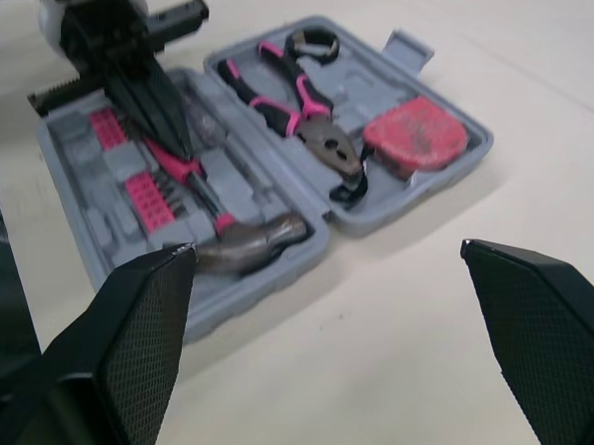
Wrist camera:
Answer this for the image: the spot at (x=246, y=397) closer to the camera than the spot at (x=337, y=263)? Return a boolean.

true

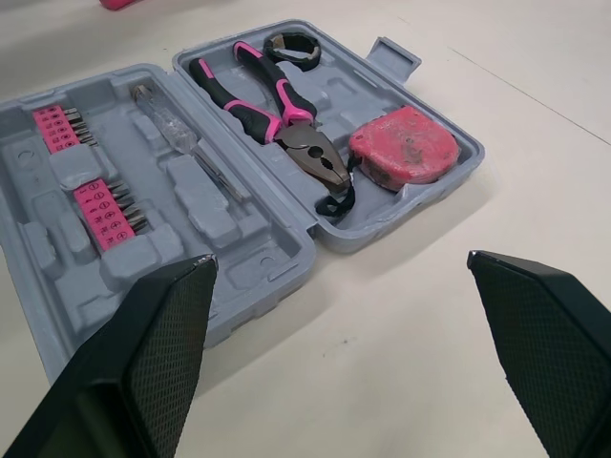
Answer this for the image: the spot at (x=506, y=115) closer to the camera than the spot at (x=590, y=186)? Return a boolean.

false

